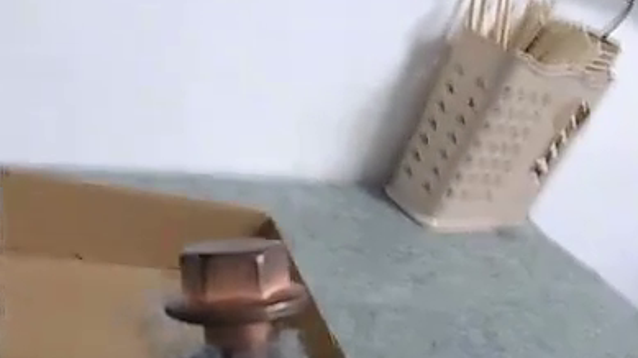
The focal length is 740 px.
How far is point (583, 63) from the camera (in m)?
0.616
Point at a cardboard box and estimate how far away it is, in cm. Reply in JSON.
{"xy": [86, 273], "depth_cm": 41.4}
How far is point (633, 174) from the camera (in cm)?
79.6
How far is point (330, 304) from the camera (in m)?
0.484
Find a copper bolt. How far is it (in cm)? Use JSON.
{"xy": [238, 289], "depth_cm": 10.8}
